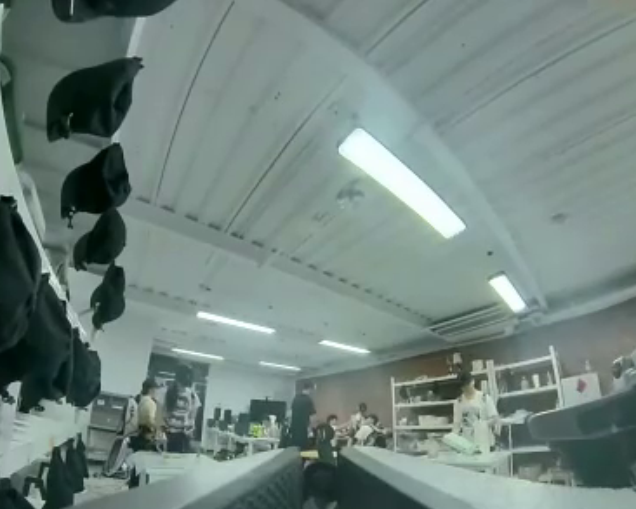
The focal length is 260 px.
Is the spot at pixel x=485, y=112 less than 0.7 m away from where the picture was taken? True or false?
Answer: False
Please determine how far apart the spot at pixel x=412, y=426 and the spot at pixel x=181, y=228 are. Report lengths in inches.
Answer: Straight line: 186.3 in.
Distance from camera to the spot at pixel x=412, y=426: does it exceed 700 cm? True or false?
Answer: False
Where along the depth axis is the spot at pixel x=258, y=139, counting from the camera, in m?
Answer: It's about 1.837 m away.
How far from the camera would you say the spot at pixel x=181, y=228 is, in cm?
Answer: Maybe 233.7 cm.
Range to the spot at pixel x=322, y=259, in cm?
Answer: The spot at pixel x=322, y=259 sits about 301.9 cm away.
